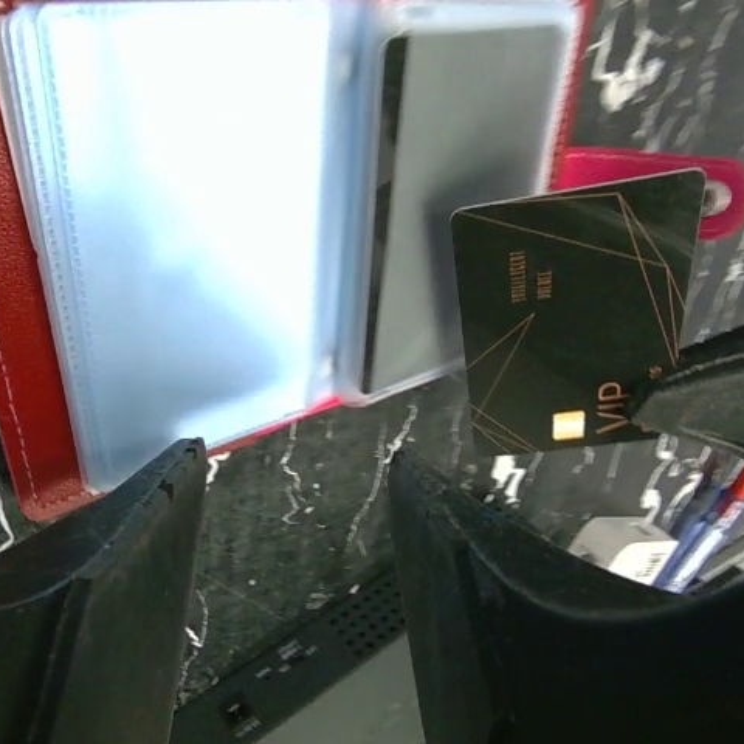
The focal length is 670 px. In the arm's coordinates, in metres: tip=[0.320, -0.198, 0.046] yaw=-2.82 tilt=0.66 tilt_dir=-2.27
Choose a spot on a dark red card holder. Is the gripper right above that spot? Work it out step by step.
Dark red card holder: pixel (22, 321)
Spot straight below the gripper: (248, 414)
Offset right in the image ≈ -0.045 m
Offset up in the image ≈ 0.037 m
Image right, in the arm's axes = (cos(yaw), sin(yaw)) = (cos(-2.82), sin(-2.82)) = (-0.949, -0.316)
Image up, in the arm's axes = (-sin(yaw), cos(yaw)) = (0.316, -0.949)
Move = offset right × image right + offset up × image up = -0.045 × (-0.949, -0.316) + 0.037 × (0.316, -0.949) = (0.054, -0.021) m
New position = tip + move = (0.320, -0.198) + (0.054, -0.021) = (0.374, -0.219) m
Distance to move = √(0.054² + (-0.021)²) = 0.058 m
Lined up (within 0.02 m)? 0.058 ≥ 0.02, so no
